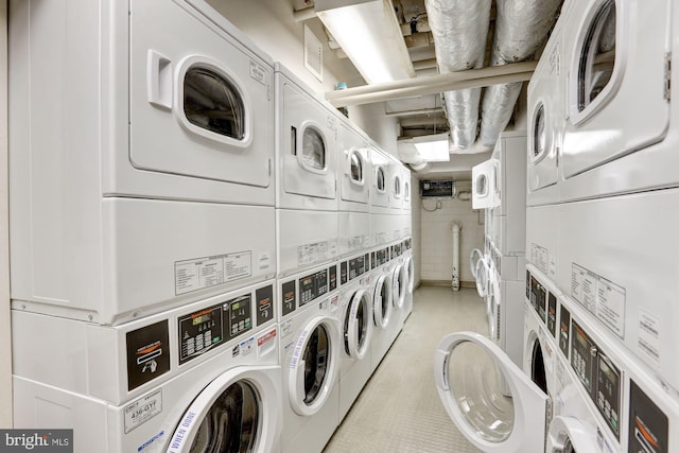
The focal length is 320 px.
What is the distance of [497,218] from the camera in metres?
2.77

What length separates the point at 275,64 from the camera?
136 cm

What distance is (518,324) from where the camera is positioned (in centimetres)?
244

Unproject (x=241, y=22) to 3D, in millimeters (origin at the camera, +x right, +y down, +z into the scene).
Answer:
(-548, -1138, 1810)

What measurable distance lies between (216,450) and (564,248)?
1.43 m

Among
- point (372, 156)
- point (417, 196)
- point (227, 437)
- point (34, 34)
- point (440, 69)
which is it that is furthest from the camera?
point (417, 196)

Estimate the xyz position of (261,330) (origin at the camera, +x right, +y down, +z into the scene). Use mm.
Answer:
(-316, 421, 1312)

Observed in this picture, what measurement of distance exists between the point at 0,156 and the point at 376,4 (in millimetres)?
1648

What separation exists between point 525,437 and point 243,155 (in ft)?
4.70

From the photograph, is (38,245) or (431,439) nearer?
(38,245)

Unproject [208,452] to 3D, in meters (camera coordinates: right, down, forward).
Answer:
(-0.48, 0.83, 1.20)

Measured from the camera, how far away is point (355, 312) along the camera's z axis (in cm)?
222

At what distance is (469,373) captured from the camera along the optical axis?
287 centimetres

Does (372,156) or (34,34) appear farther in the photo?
(372,156)

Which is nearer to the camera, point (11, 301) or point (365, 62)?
point (11, 301)

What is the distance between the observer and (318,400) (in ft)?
5.67

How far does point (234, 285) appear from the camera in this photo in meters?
1.17

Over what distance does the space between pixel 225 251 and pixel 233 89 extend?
1.89 ft

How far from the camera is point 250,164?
1214mm

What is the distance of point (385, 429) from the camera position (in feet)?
7.27

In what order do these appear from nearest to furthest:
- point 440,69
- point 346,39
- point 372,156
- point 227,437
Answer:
point 227,437, point 346,39, point 440,69, point 372,156

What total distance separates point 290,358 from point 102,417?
807 mm

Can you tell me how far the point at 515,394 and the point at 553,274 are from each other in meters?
0.47
